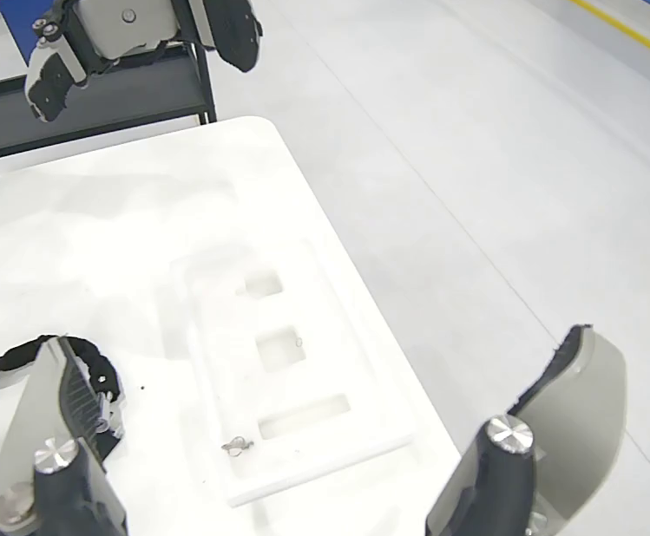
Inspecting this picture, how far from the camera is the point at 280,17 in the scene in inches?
92.81

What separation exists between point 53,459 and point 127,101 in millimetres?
1285

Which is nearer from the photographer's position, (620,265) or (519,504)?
(519,504)

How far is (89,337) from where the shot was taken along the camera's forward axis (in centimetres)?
49.0

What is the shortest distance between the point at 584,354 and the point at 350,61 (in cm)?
226.8

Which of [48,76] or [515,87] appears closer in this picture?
[48,76]

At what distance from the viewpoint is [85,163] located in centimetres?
68.3

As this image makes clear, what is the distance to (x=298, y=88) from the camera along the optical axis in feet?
6.375

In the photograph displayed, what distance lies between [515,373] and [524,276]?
36.1cm

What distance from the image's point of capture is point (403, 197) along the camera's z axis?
1.556 metres

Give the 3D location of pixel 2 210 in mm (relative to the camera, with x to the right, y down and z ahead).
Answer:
(-508, -93, 614)

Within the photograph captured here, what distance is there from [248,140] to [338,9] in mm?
2123

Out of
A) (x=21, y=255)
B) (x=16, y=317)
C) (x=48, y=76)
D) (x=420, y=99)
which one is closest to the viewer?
(x=48, y=76)

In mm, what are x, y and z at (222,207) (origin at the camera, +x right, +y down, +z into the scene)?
(-159, -91, 629)

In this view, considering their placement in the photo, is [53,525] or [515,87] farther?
[515,87]

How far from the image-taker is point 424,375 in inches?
44.69

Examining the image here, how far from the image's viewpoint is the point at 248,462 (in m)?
0.381

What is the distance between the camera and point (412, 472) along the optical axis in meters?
0.419

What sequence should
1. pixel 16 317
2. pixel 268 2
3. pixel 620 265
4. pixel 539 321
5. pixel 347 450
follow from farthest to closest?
pixel 268 2, pixel 620 265, pixel 539 321, pixel 16 317, pixel 347 450

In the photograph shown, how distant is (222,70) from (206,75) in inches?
40.16

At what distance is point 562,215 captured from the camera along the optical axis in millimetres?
1546

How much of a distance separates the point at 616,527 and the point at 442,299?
0.730 metres

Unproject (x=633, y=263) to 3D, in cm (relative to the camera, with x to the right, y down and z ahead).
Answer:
(104.9, -1.9, 142.7)
